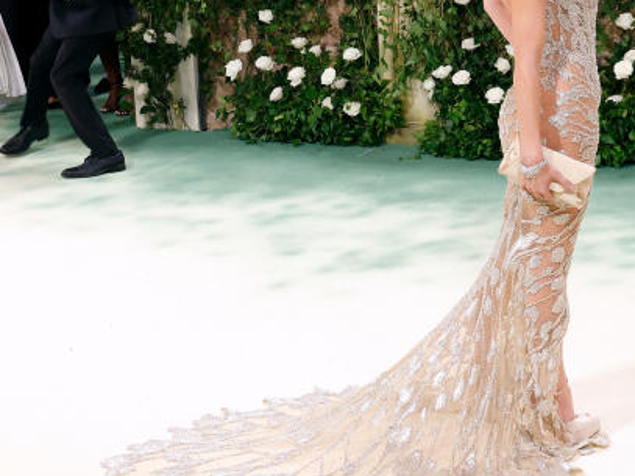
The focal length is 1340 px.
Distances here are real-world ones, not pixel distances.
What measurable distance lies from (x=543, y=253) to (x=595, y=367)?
3.37 ft

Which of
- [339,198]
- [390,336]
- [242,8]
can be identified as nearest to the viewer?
[390,336]

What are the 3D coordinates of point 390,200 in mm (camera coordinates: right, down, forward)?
(347, -177, 6310)

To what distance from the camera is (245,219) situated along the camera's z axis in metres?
6.18

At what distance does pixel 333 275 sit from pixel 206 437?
1603mm

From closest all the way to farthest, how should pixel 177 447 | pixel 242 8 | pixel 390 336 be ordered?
pixel 177 447 → pixel 390 336 → pixel 242 8

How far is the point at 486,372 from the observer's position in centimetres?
340

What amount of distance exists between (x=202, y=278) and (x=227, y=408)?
1.41 metres

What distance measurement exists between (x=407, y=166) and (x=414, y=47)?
24.5 inches

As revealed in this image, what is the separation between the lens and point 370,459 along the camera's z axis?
345 centimetres

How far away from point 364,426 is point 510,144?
843 millimetres

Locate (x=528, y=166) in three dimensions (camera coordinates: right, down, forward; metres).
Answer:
(0.51, -0.17, 3.20)

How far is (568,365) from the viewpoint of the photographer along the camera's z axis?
4275 mm

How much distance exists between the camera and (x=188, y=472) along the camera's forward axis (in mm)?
3606

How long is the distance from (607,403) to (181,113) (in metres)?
4.57

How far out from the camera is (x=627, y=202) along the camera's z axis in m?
6.01

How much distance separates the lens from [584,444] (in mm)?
3636

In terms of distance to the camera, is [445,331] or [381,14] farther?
[381,14]

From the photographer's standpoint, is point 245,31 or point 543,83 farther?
point 245,31

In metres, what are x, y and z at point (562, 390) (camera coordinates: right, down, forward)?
(0.67, 0.42, 3.63)

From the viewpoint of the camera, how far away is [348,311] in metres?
4.89

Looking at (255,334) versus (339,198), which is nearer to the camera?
(255,334)

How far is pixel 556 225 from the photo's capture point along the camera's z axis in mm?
3327
